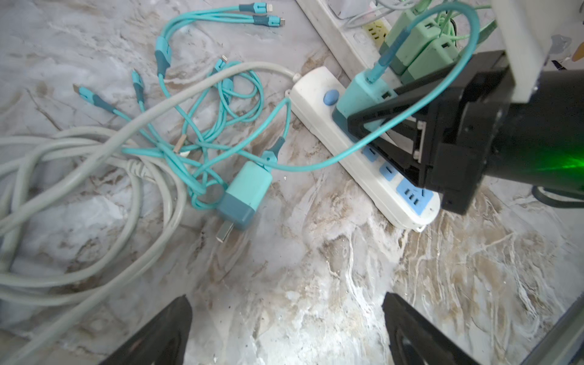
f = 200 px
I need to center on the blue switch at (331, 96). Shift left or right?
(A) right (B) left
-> (A) right
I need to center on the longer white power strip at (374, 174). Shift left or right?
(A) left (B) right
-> (B) right
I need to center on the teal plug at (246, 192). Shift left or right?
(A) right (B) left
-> (B) left
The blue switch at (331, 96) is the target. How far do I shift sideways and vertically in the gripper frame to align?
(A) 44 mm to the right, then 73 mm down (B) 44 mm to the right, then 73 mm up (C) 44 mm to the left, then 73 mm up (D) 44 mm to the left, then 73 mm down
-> (B) 44 mm to the right, then 73 mm up
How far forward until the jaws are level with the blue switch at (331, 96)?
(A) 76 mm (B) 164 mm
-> (B) 164 mm
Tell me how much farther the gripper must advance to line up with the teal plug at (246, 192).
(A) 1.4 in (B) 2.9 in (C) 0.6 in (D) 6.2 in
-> (B) 2.9 in
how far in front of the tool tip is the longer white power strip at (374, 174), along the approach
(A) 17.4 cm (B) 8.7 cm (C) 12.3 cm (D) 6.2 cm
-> (C) 12.3 cm
